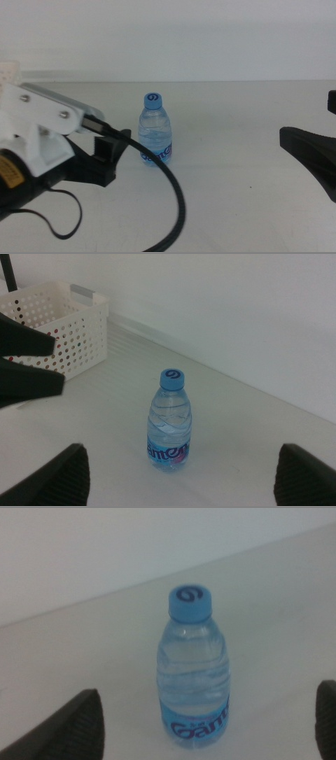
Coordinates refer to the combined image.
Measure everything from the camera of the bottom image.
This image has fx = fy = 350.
Q: How far are the fingers' ends from the bottle located at (194,675)?
A: Close to 0.152m.
